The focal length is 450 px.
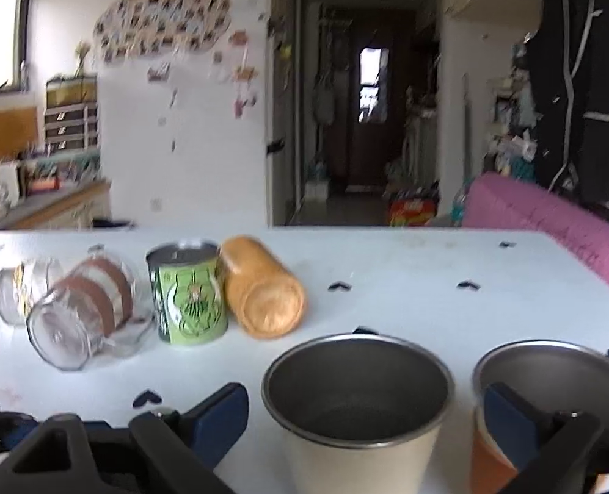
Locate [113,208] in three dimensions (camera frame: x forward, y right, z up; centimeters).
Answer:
(287.5, -129.3, 27.2)

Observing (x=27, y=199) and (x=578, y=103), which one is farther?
(x=27, y=199)

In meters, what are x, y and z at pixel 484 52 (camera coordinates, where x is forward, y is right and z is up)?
(2.223, 0.963, 1.109)

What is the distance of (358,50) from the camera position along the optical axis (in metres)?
4.29

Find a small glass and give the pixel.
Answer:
[3, 289]

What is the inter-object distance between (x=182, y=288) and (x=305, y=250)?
0.29 meters

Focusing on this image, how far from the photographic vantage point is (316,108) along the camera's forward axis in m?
4.21

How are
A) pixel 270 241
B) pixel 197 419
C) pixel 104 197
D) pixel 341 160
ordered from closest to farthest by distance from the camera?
1. pixel 197 419
2. pixel 270 241
3. pixel 104 197
4. pixel 341 160

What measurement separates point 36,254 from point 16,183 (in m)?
1.90

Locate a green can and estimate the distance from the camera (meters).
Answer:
(189, 302), 0.403 meters

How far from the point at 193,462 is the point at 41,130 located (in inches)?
131.70

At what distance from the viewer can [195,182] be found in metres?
2.77

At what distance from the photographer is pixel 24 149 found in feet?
8.54

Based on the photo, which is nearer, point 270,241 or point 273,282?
point 273,282

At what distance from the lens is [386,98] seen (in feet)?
14.51

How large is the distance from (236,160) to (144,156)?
61.9 cm

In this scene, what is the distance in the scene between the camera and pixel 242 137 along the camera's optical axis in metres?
2.65

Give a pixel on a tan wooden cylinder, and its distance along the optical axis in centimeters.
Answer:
[262,296], 41.8 centimeters

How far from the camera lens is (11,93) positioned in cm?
244.9

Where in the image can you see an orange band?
(550,402)

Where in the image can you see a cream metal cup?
(360, 439)

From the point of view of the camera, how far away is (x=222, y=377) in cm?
36.7
